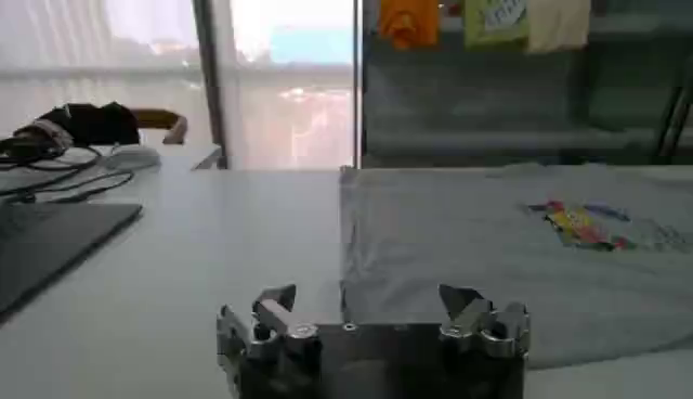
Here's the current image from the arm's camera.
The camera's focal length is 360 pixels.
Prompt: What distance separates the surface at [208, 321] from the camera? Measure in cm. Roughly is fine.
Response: 30 centimeters

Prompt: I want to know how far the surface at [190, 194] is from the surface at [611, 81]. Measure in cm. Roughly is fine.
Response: 152 centimeters

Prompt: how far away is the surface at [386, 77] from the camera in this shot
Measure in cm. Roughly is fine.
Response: 149 centimeters

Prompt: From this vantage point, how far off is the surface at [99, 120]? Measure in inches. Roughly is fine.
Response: 60 inches

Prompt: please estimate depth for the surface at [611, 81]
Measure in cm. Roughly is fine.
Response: 133 centimeters

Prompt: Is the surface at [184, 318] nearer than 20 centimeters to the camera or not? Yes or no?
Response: No

